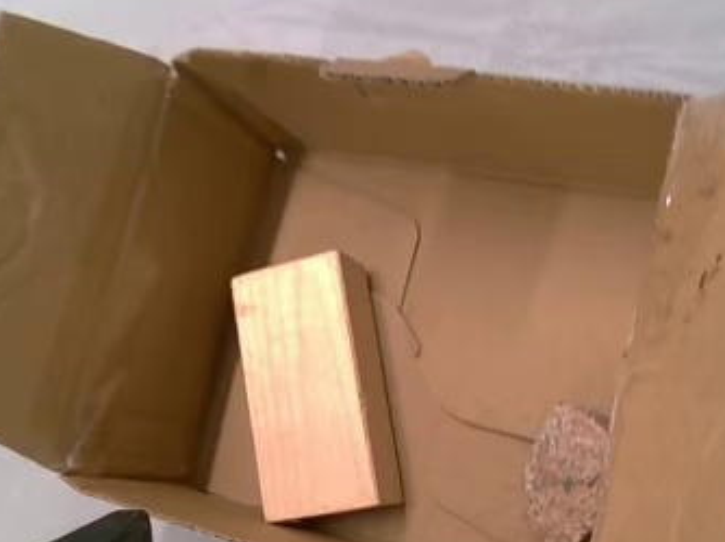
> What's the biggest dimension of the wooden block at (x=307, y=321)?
Estimated 4.7 in.
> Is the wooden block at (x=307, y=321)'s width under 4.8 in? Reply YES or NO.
YES.
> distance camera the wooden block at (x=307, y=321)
Its depth is about 15.5 in.
